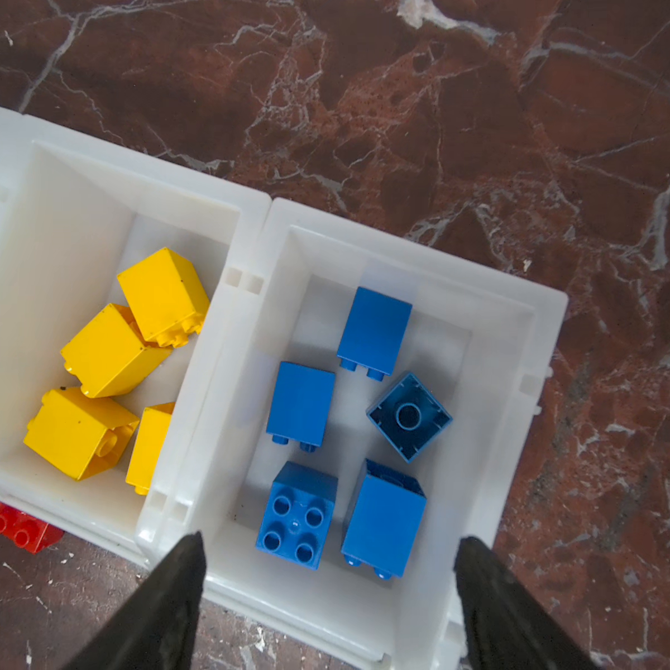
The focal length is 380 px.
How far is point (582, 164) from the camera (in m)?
0.220
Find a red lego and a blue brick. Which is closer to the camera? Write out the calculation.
Red lego: at (32, 534), depth ≈ 21.5 cm
Blue brick: at (300, 510), depth ≈ 18.1 cm
Depths: 18.1 < 21.5
Answer: blue brick
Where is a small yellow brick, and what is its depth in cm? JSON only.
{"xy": [162, 285], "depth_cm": 20.3}
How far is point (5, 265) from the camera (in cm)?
17.0
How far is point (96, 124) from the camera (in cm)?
25.2
